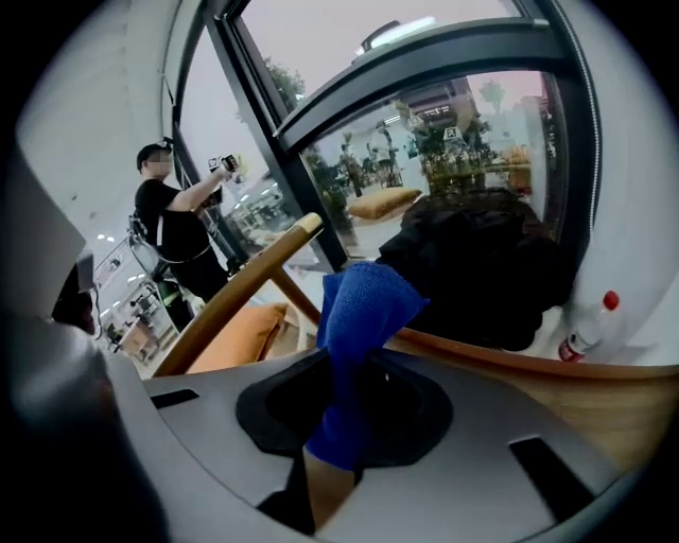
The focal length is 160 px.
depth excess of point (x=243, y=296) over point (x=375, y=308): 45 mm
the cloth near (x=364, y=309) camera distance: 94 mm
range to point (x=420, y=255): 292 mm
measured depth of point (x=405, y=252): 326 mm
